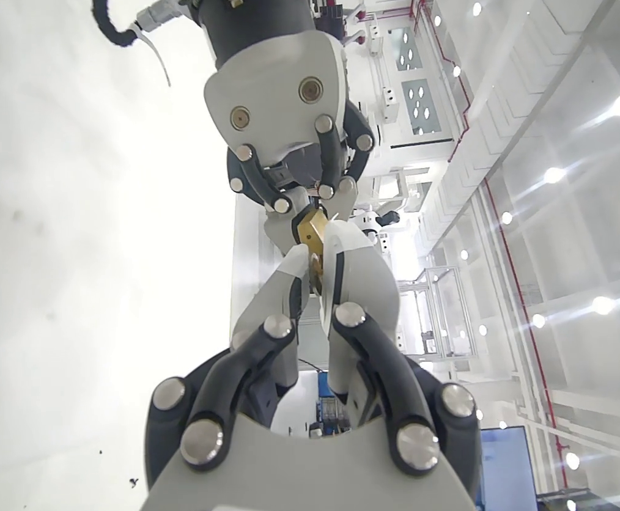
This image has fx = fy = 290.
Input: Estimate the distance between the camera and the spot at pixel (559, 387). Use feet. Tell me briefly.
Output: 12.2 feet, roughly.
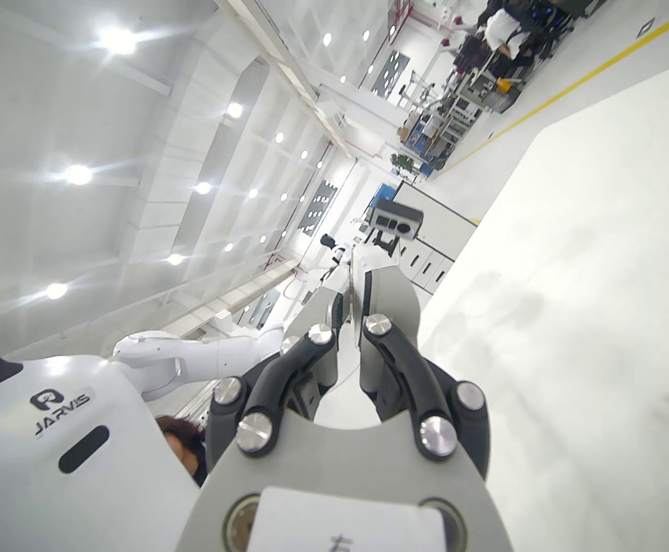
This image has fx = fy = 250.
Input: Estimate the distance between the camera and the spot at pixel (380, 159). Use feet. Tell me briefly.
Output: 20.7 feet, roughly.
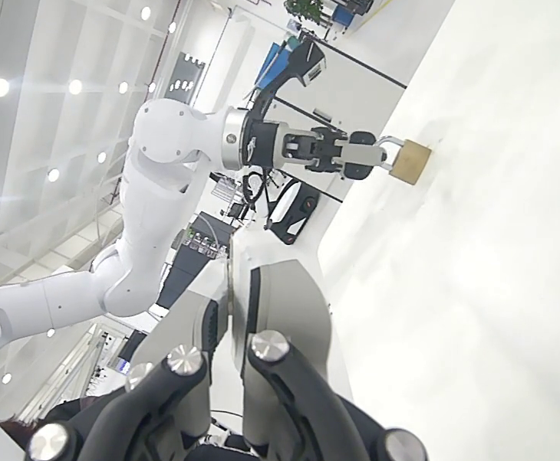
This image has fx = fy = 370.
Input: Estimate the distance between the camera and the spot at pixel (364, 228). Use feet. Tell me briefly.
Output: 1.8 feet, roughly.
